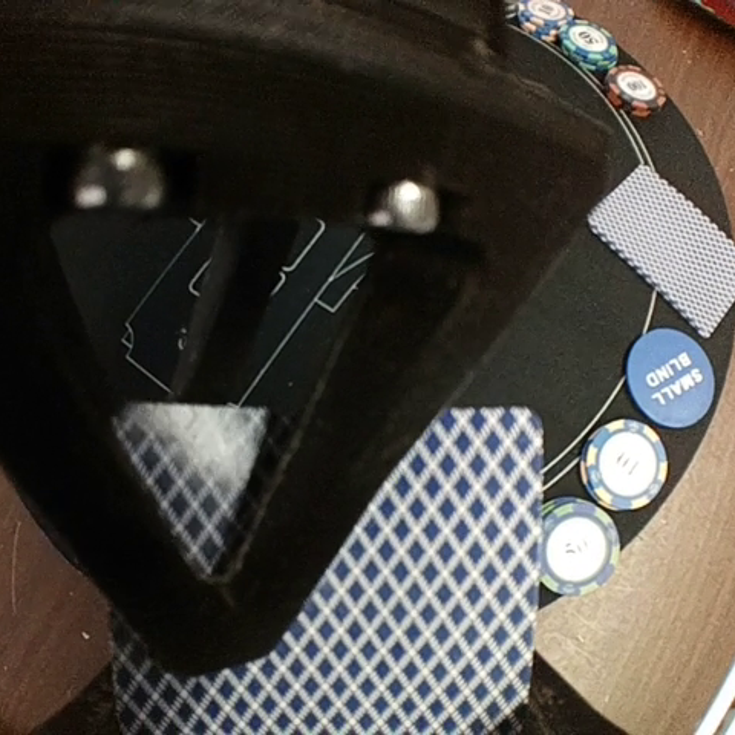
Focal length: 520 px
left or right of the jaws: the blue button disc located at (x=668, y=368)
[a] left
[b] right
b
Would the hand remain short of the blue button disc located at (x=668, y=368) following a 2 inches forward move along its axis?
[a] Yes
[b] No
a
